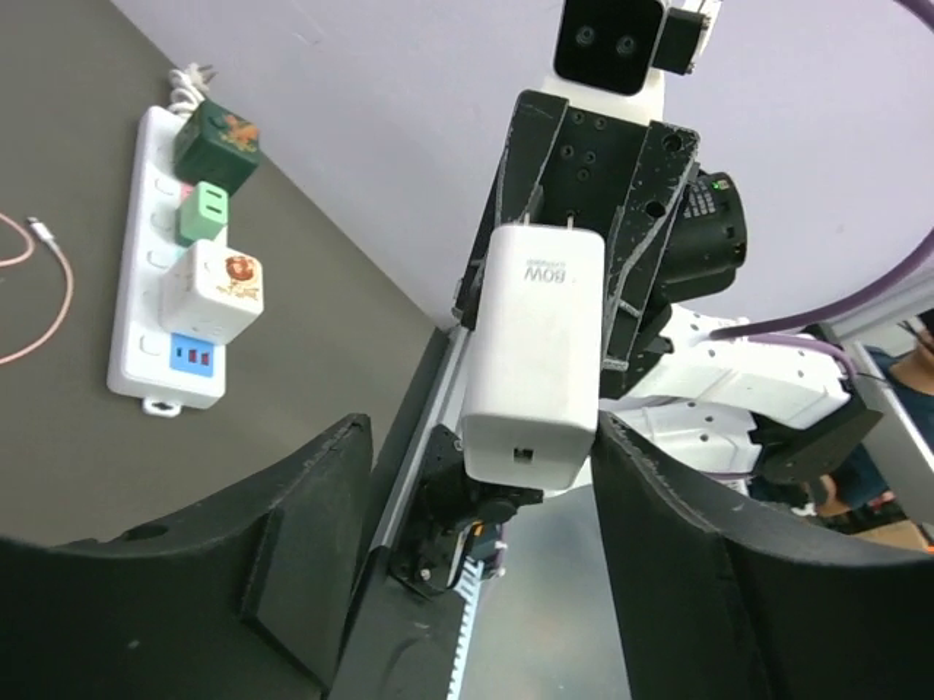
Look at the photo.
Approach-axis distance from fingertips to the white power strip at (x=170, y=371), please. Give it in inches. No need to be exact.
Close to 7 inches.

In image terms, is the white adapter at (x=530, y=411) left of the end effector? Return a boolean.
false

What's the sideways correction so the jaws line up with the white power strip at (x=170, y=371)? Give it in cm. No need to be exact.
From here, 23 centimetres to the left.

